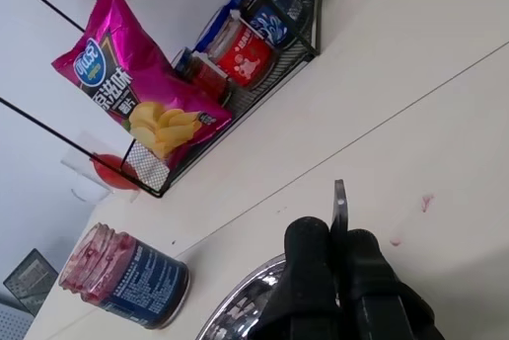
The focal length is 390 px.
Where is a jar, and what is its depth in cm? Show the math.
Pixel: (194, 71)
Edges: (177, 56), (228, 98)
Size in the image = sqrt((228 - 177)**2 + (98 - 56)**2) = 66 px
True size ~ 8.4 cm
Distance = focal length * true size / size in the image = 390 * 8.4 / 66 = 49.6 cm
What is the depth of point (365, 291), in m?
0.069
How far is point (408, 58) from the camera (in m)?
0.253
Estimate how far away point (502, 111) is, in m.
0.169
